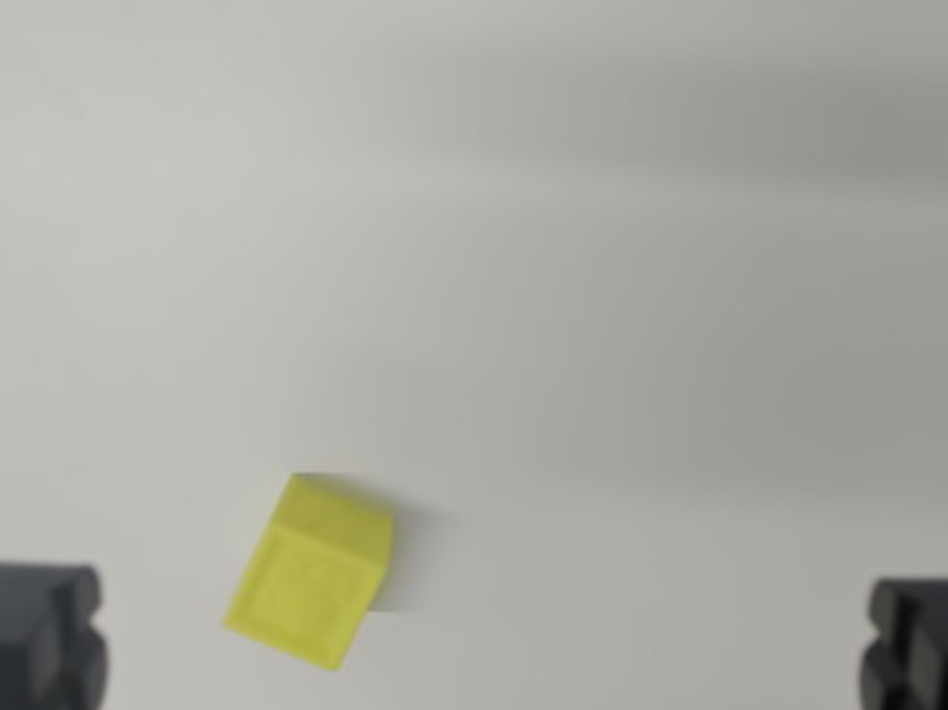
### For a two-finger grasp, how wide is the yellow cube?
0.054 metres

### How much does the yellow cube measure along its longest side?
0.079 metres

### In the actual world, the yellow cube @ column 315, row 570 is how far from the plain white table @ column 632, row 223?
0.207 metres

